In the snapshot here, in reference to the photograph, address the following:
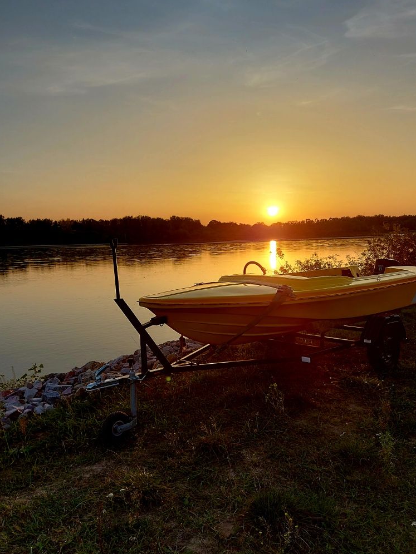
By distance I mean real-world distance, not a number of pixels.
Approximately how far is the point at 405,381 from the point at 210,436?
2.85 m

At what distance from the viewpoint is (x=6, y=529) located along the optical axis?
2631mm

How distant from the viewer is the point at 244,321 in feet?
13.9

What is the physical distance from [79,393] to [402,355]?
4.65 m

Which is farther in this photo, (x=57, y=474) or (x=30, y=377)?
(x=30, y=377)

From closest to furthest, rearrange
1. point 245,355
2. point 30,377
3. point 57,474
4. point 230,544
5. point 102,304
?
point 230,544
point 57,474
point 245,355
point 30,377
point 102,304

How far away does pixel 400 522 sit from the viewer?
97.9 inches

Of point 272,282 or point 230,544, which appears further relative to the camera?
point 272,282

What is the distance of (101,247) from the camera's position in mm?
64146

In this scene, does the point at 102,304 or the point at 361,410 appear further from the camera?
the point at 102,304

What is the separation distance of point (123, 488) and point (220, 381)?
2309 mm

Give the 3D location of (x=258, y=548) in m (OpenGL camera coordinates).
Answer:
(0.31, -1.66, -2.31)

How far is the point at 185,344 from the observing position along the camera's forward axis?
856 centimetres

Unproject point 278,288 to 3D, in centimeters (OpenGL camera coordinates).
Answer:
(74, -12, -412)

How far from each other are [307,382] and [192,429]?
1819mm

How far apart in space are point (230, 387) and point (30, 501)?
2.48m

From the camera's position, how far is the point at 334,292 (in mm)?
4459

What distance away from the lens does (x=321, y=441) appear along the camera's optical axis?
137 inches

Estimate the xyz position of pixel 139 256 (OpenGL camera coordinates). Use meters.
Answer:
(-6.80, 1.97, -39.37)

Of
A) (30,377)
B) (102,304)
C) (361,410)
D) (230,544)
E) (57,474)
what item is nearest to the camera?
(230,544)

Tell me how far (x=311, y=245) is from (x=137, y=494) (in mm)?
45858

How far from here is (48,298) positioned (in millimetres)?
17348

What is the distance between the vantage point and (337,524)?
8.10 feet
